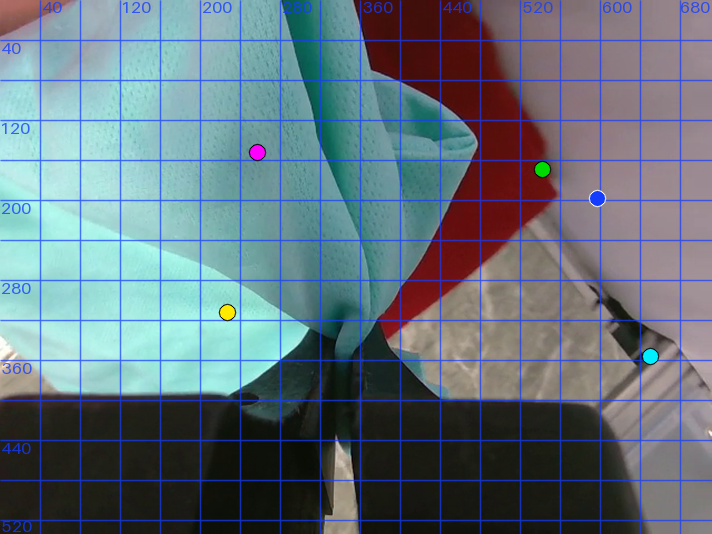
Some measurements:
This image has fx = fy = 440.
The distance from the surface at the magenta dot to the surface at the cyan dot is 0.433 m.
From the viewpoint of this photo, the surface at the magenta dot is 0.112 m away.
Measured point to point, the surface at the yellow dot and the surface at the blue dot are 0.245 m apart.
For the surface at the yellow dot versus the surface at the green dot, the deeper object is the surface at the green dot.
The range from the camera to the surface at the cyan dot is 0.407 m.
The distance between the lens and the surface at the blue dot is 0.285 m.
